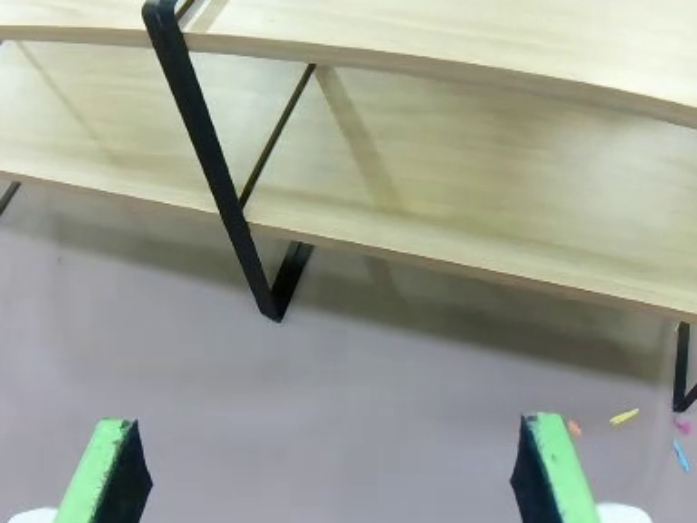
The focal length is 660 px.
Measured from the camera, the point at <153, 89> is 60.8 cm away.
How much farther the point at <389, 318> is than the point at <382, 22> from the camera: 28.7 cm.
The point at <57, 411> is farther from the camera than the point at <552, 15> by 26.8 cm.
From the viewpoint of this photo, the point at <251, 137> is 55.5 cm away.
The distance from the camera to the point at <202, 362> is 62.0 cm.
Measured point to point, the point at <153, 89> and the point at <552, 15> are 41.1 cm apart.
